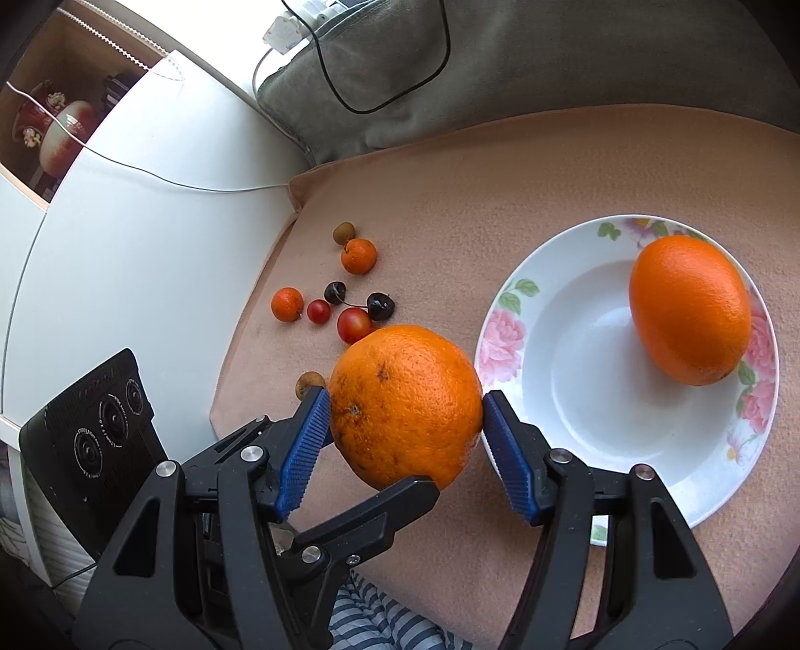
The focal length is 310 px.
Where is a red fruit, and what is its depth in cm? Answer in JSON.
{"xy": [354, 323], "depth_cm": 25.8}
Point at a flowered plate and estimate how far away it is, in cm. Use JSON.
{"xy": [559, 346], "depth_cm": 16.5}
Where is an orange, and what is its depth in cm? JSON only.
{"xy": [406, 409], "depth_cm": 10.0}
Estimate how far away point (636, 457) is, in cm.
11.2
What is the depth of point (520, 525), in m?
0.135
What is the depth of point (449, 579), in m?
0.138
